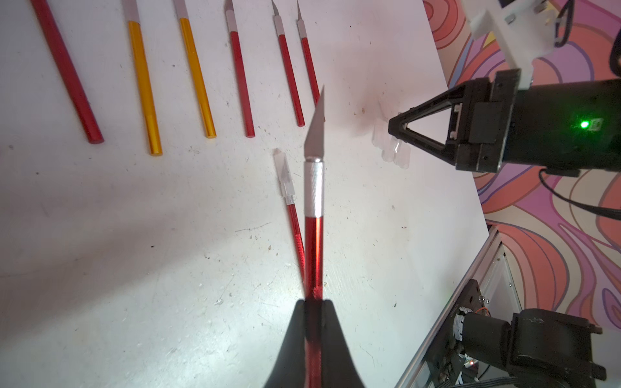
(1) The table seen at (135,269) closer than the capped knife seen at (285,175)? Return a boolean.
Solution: True
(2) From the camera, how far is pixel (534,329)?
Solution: About 27.6 centimeters.
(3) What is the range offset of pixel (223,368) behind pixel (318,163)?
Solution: About 7.7 centimeters.
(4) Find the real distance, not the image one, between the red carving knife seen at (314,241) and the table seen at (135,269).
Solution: About 13.4 centimeters.
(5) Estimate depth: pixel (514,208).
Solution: About 50.3 centimeters.
